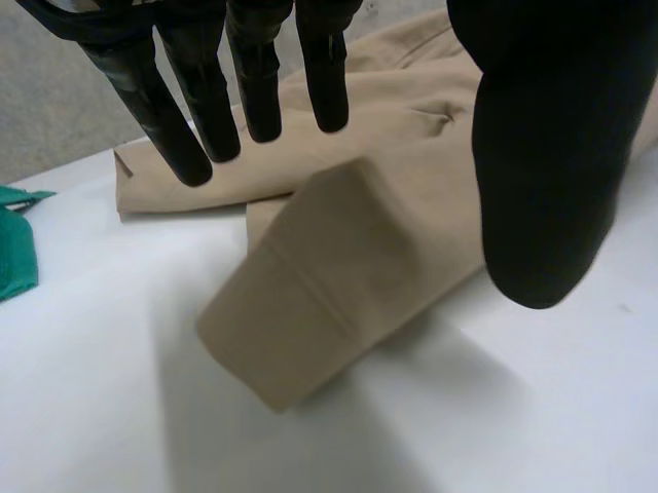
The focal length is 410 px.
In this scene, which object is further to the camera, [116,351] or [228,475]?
[116,351]

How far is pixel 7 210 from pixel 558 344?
432 millimetres

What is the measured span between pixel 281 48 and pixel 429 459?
63.8 cm

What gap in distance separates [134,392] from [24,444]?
41 millimetres

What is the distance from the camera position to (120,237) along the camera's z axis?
28.9cm

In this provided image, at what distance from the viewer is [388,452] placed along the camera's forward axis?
0.12 metres

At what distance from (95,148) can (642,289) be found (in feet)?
2.10

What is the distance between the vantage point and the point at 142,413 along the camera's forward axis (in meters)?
0.15

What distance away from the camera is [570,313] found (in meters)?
0.15

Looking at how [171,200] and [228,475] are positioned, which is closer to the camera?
[228,475]

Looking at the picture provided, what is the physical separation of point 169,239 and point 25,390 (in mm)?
118

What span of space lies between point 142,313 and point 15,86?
1.616 ft

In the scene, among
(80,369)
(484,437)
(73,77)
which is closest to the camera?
(484,437)

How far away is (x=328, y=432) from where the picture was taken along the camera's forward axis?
5.05 inches

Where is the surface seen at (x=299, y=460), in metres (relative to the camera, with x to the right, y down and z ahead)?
(-0.009, 0.065, 0.123)

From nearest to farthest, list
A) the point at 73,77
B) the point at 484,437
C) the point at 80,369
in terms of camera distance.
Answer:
the point at 484,437
the point at 80,369
the point at 73,77

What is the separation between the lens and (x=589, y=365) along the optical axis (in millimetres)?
129

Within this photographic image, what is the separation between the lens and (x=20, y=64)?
50.1 cm

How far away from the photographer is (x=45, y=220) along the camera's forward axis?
36.0 centimetres

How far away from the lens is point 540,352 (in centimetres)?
13.5

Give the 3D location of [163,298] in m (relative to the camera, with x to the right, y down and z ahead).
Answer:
(-0.087, 0.025, 0.211)

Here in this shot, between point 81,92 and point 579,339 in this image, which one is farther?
point 81,92

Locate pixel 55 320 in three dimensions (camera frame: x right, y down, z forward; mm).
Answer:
(-148, 38, 215)
